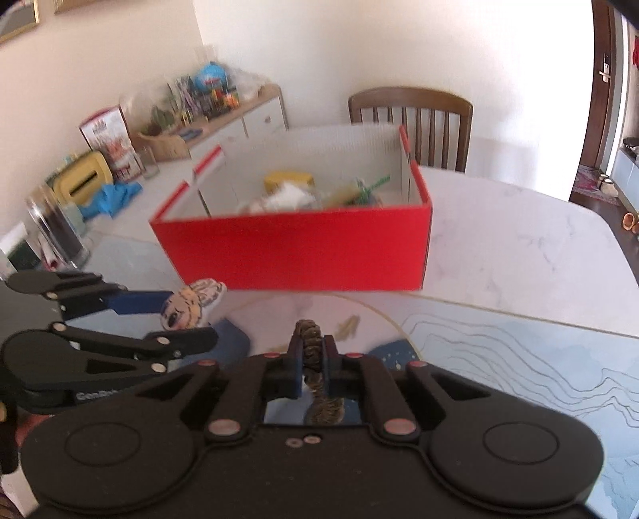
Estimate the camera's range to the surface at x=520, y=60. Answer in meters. The camera is 0.64m from the surface at x=520, y=60.
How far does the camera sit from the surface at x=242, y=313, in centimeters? Close to 32cm.
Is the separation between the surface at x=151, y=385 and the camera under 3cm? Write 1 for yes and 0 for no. 0
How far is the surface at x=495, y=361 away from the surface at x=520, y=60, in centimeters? Just about 108cm.
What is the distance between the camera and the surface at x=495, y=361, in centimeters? It's roughly 23cm from the lens.
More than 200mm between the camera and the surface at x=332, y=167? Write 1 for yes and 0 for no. 1
